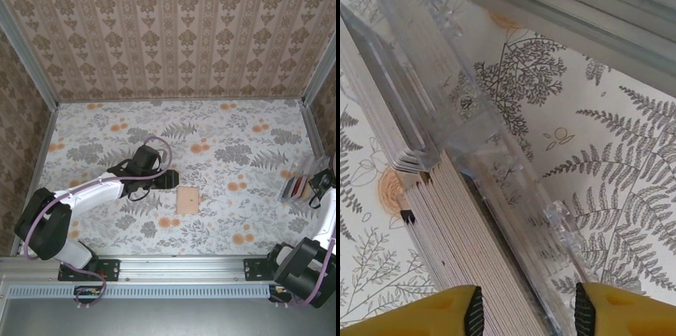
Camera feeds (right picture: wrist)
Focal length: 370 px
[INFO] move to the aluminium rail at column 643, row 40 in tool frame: right: 6.7 cm; up: 4.7 cm; forward: 14.5 cm
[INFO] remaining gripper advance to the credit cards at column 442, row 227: 4.5 cm
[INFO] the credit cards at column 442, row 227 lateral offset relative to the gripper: left: 3.2 cm
